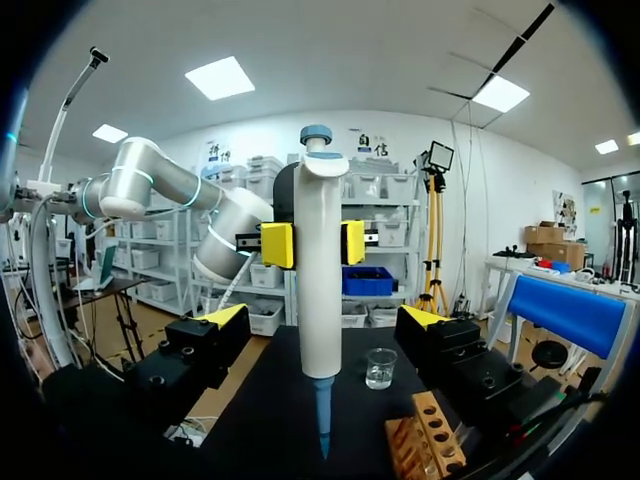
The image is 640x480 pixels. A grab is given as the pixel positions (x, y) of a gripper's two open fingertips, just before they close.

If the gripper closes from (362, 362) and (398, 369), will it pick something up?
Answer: Yes

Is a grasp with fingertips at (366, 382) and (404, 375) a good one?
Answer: No

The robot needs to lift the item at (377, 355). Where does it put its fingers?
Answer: [[361, 364], [399, 367]]

